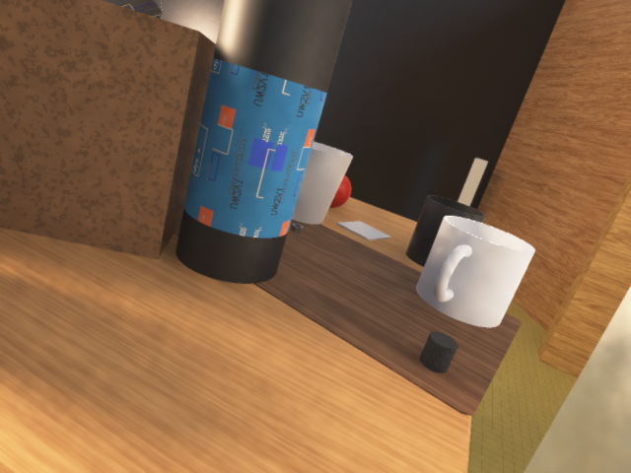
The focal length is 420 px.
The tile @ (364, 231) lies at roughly 0.574m from the camera.
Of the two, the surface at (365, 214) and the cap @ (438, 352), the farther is the surface at (365, 214).
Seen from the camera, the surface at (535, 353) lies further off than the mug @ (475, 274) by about 2.116m.
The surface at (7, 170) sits 0.295m from the camera.
